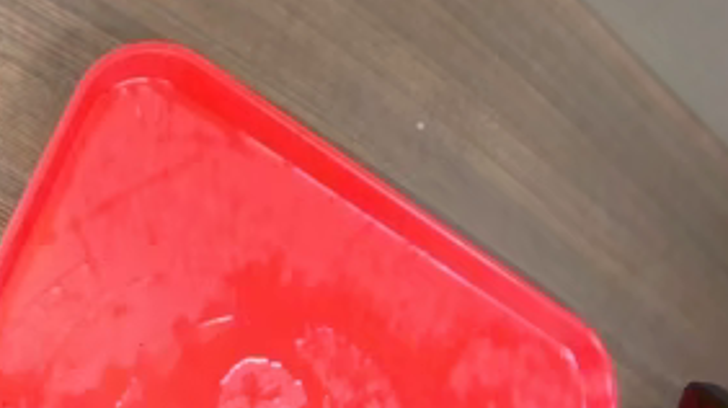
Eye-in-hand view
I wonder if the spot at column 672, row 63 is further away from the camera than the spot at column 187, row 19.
yes
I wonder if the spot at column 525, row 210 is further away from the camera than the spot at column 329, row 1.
yes
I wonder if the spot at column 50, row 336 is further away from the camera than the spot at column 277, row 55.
no
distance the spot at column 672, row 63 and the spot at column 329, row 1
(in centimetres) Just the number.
33.1
